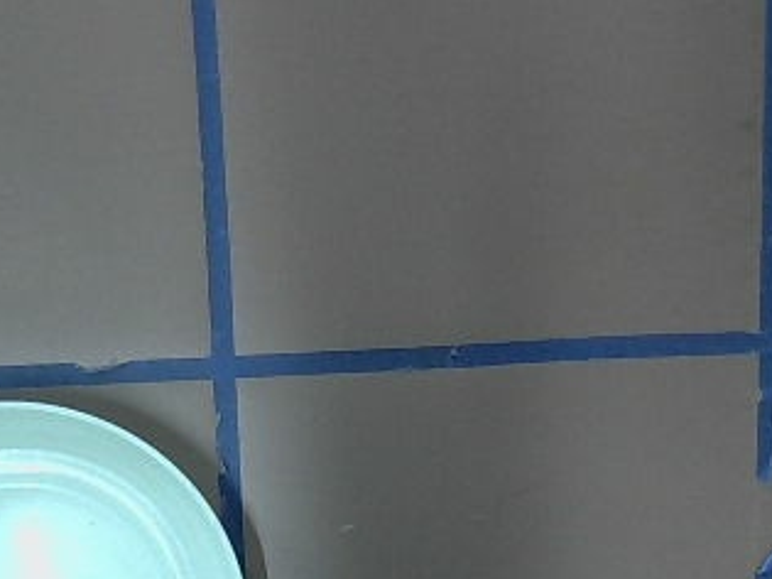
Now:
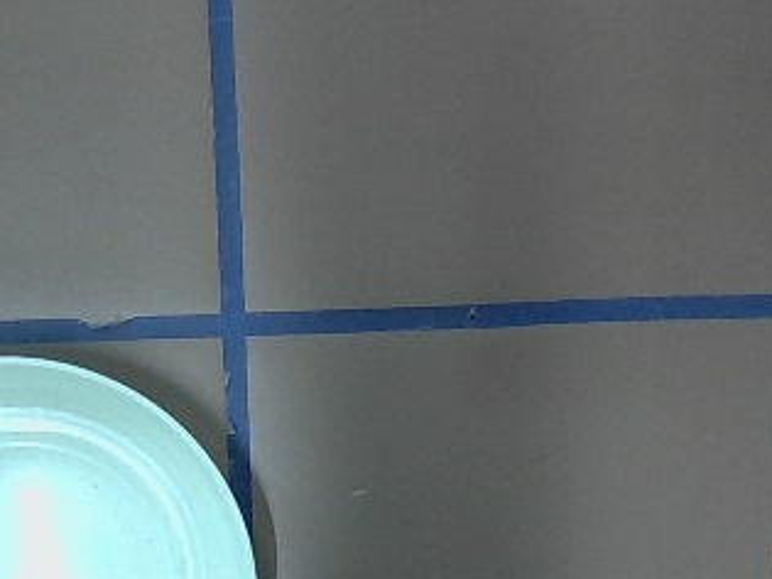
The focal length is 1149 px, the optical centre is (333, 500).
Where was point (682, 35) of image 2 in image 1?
[649, 87]
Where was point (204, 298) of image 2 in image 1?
[195, 341]
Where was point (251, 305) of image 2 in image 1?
[240, 348]
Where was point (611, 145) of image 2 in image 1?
[584, 192]
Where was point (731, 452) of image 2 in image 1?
[706, 484]
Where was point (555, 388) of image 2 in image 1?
[534, 425]
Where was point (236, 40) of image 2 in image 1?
[224, 97]
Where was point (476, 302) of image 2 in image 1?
[457, 343]
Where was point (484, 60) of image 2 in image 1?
[460, 113]
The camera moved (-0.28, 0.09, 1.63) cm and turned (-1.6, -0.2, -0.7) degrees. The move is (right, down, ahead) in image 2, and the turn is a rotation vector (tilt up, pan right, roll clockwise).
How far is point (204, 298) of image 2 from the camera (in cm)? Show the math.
In image 1: (195, 341)
Lens distortion: small
Corrected for the turn = (195, 341) rotated by (1.6, 0.2, 0.7) degrees = (201, 307)
Shift in y = 307 − 298 = 9 px, too small to triangulate
Estimated depth ≈ 46.4 cm
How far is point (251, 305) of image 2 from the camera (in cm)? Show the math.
In image 1: (240, 348)
Lens distortion: small
Corrected for the turn = (240, 348) rotated by (1.6, 0.2, 0.7) degrees = (246, 314)
Shift in y = 314 − 305 = 9 px, too small to triangulate
Estimated depth ≈ 46.5 cm
